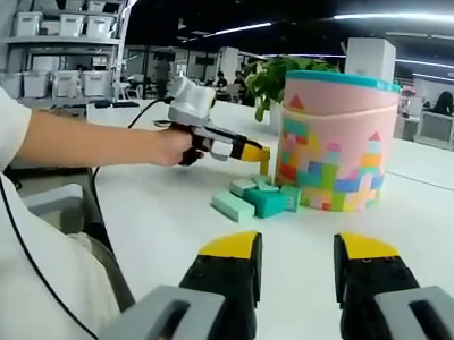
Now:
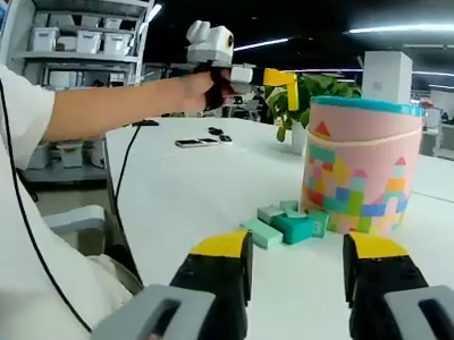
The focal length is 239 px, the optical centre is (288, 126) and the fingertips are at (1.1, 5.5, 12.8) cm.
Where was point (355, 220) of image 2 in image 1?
[329, 195]
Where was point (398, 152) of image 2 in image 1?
[373, 127]
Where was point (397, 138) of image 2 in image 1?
[372, 113]
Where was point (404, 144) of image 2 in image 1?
[379, 120]
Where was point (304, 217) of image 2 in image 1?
[277, 190]
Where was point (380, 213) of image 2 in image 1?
[354, 189]
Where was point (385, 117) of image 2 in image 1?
[359, 91]
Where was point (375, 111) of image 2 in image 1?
[349, 85]
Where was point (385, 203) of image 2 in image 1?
[359, 178]
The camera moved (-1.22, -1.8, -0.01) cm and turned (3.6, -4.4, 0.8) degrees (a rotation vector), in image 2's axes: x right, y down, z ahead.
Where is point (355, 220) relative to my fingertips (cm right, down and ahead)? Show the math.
In image 1: (329, 195)
Lens distortion: too large to triangulate
Depth ≈ 32.8 cm
Right of the camera ≈ 10.1 cm
Down from the camera ≈ 14.0 cm
From the fingertips = (right, down, depth) − fingertips = (10.1, 14.0, 32.8) − (1.1, 5.5, 12.8) = (9.0, 8.5, 20.0) cm
If I closed now, would that point be between the fingertips? no
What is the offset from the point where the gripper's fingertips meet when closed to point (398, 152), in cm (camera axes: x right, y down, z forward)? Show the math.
In image 1: (373, 127)
Lens distortion: too large to triangulate
Depth ≈ 31.3 cm
Right of the camera ≈ 15.7 cm
Down from the camera ≈ 3.6 cm
From the fingertips = (right, down, depth) − fingertips = (15.7, 3.6, 31.3) − (1.1, 5.5, 12.8) = (14.6, -1.9, 18.5) cm
If I closed now, would that point be between the fingertips? no
